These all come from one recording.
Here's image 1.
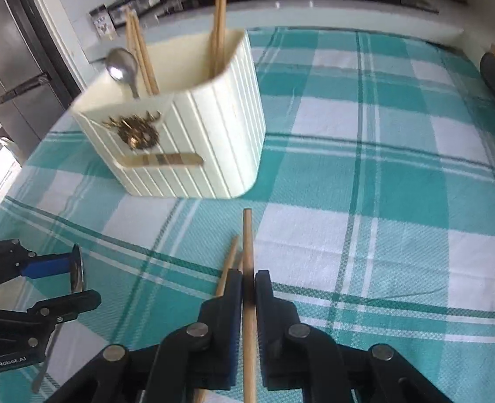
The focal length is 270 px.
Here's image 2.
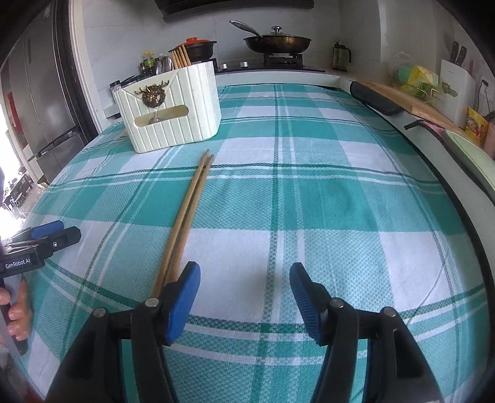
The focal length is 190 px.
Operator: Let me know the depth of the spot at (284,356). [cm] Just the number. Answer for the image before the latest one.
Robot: 6.8
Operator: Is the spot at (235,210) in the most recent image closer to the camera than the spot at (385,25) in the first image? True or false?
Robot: True.
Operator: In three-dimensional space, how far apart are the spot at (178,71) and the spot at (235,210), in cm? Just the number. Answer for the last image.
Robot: 20.8
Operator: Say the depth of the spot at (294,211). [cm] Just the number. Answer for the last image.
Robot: 16.6
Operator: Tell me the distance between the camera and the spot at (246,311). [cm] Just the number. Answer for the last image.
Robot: 11.3
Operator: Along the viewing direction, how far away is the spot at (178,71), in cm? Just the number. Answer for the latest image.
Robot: 19.3
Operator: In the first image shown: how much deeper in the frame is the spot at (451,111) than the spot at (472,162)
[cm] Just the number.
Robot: 5.4
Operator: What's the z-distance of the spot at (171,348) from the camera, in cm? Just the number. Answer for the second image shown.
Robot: 9.7
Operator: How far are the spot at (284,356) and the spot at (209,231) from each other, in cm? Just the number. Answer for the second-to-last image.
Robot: 18.6
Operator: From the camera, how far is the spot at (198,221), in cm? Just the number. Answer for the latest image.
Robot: 17.1
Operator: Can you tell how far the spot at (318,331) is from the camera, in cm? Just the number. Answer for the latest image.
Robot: 6.0
